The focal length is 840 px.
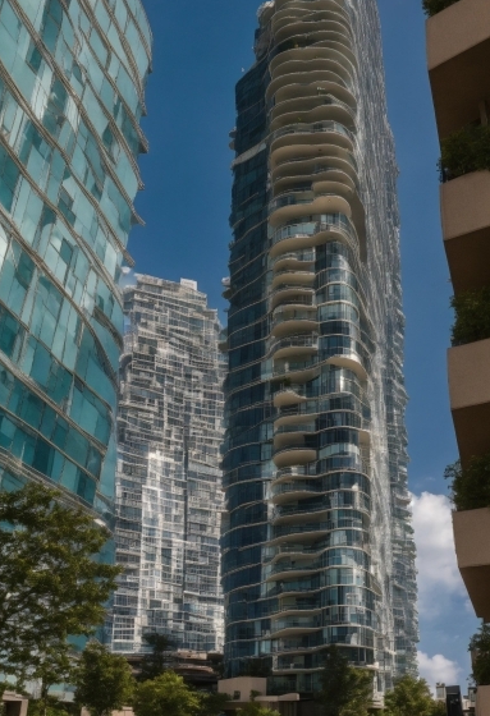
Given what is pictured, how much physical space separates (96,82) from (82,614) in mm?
33393

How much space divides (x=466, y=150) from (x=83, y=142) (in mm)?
32424

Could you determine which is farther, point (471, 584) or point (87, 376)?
point (87, 376)

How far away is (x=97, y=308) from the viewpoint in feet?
155

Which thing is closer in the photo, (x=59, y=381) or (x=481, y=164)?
(x=481, y=164)

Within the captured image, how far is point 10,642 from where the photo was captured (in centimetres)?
2268

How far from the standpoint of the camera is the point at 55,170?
4183cm

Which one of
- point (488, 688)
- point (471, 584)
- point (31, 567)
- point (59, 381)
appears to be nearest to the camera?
point (488, 688)

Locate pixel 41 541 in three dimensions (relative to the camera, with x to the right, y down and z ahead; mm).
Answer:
(-5676, 5100, 23422)

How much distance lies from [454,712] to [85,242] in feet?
95.2

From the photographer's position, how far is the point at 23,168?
126 feet

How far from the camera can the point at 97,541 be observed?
84.4ft

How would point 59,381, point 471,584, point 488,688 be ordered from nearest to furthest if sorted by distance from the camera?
point 488,688 < point 471,584 < point 59,381

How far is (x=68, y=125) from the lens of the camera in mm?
43565

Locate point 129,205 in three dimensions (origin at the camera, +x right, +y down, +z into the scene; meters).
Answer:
(-7.30, -9.69, 52.31)

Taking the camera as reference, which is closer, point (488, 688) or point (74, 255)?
point (488, 688)

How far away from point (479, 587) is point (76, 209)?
32.3m

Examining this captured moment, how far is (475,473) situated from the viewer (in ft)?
52.6

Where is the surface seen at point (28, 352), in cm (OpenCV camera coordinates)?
(-1000, -28, 3836)

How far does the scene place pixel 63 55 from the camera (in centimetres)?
4323

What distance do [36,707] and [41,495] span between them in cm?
1287

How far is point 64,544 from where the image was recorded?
986 inches

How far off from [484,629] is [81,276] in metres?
31.0
